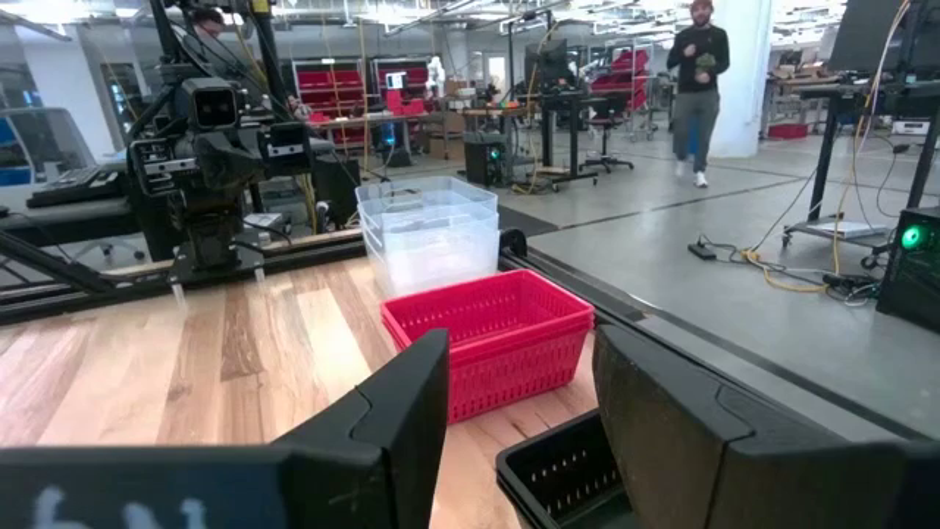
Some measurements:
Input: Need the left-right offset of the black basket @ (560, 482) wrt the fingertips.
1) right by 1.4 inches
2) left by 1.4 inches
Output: 1
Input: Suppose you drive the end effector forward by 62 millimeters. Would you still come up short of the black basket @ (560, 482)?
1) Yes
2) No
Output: 1
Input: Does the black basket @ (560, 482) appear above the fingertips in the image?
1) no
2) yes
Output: 1
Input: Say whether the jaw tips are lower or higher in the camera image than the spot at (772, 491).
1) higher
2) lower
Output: 1
